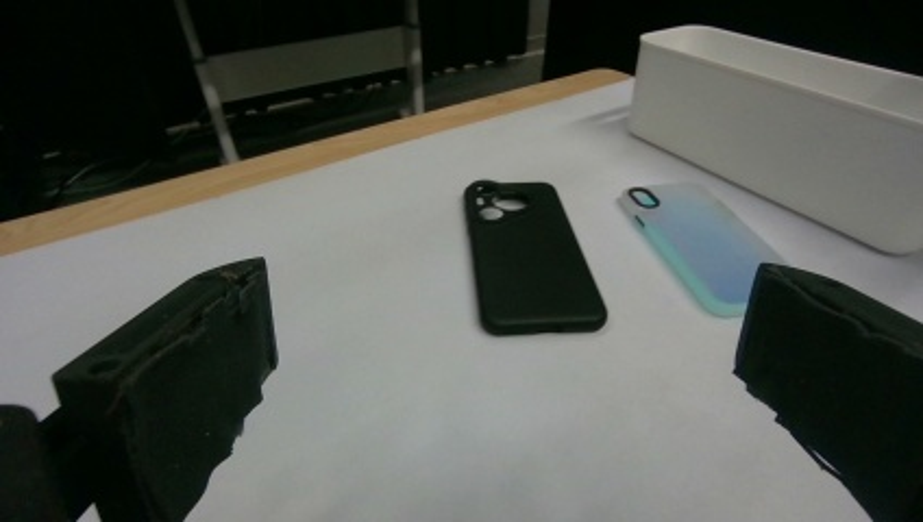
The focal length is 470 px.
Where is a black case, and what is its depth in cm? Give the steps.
Pixel: (532, 257)
Edges: (474, 265), (579, 250)
Span in the image = √((579 − 474)² + (265 − 250)²) = 106 px
True span ≈ 7.5 cm
Distance from the camera = focal length × true span / span in the image = 470 × 7.5 / 106 = 33.3 cm
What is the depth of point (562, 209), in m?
0.369
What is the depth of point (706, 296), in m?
0.307
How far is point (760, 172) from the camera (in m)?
0.391
